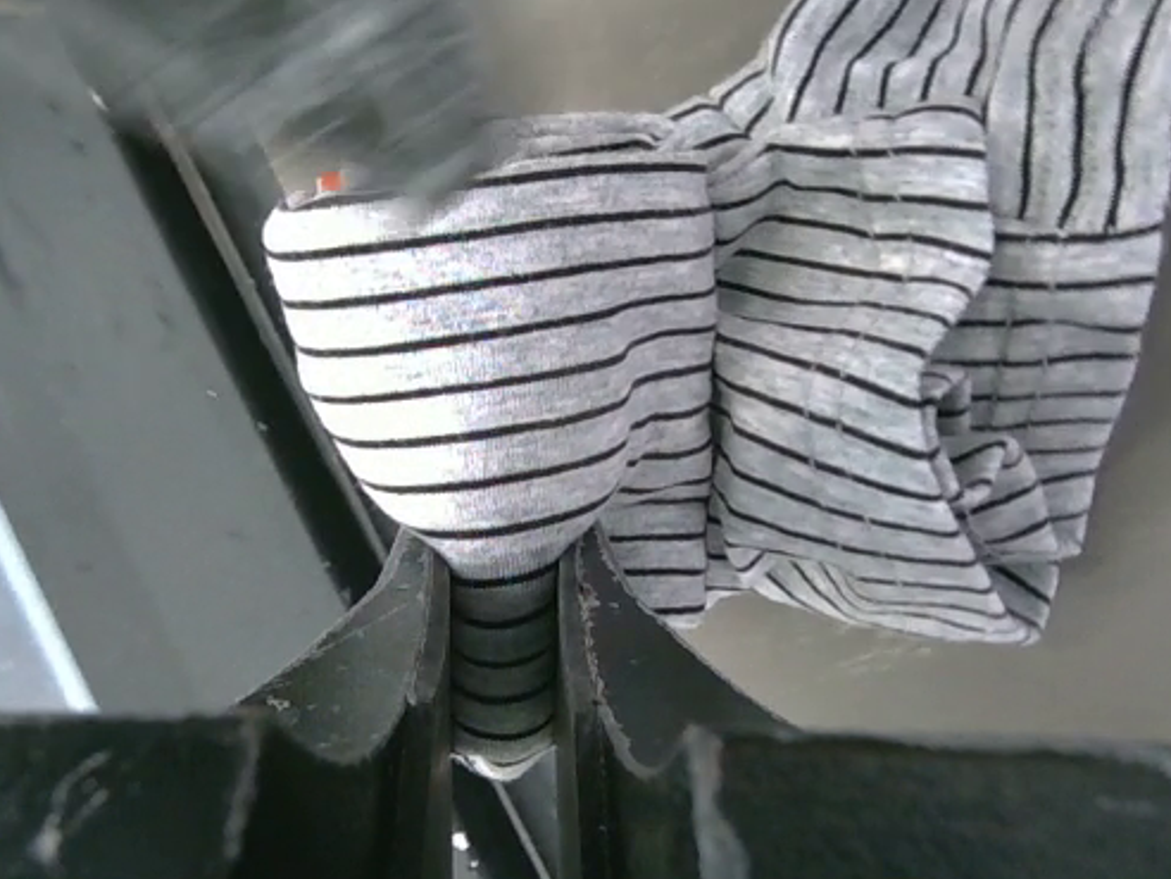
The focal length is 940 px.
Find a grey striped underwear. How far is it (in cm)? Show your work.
Position in the image: (803, 327)
Endpoints: (399, 520), (1170, 186)
Size in pixels = sqrt((1170 - 399)^2 + (520 - 186)^2) = 840 px
Physical size ≈ 10.5 cm
Depth = focal length * physical size / size in pixels = 940 * 10.5 / 840 = 11.8 cm
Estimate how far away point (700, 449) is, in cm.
13.3
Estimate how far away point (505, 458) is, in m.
0.11
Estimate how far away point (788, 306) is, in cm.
12.9
